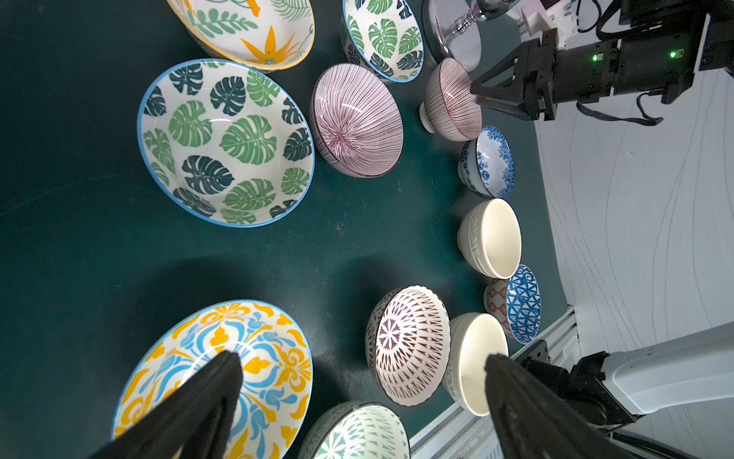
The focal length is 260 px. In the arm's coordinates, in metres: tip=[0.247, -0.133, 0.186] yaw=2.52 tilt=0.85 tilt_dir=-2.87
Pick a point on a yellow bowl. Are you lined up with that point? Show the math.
Yellow bowl: pixel (258, 34)
Where the gripper would land if it went straight down: (268, 316)
Gap right in the image: about -0.013 m
Gap up in the image: about 0.249 m
Image right, in the arm's axes = (cos(yaw), sin(yaw)) = (cos(2.52), sin(2.52)) = (-0.813, 0.582)
Image up, in the arm's axes = (-sin(yaw), cos(yaw)) = (-0.582, -0.813)
Move = gap right * image right + gap up * image up = -0.013 * (-0.813, 0.582) + 0.249 * (-0.582, -0.813) = (-0.134, -0.210) m
Goal = tip + move = (0.247, -0.133) + (-0.134, -0.210) = (0.113, -0.343) m
Length of the move = sqrt((-0.134)^2 + (-0.210)^2) = 0.249 m
Lined up (within 0.02 m)? 0.249 >= 0.02, so no
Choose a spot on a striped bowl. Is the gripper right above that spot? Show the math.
Striped bowl: pixel (449, 110)
Where the gripper would land if it went straight down: (268, 316)
Gap right in the image: about 0.228 m
Gap up in the image: about 0.232 m
Image right, in the arm's axes = (cos(yaw), sin(yaw)) = (cos(2.52), sin(2.52)) = (-0.813, 0.582)
Image up, in the arm's axes = (-sin(yaw), cos(yaw)) = (-0.582, -0.813)
Move = gap right * image right + gap up * image up = 0.228 * (-0.813, 0.582) + 0.232 * (-0.582, -0.813) = (-0.320, -0.056) m
Goal = tip + move = (0.247, -0.133) + (-0.320, -0.056) = (-0.073, -0.189) m
Length of the move = sqrt((-0.320)^2 + (-0.056)^2) = 0.325 m
Lined up (within 0.02 m)? 0.325 >= 0.02, so no
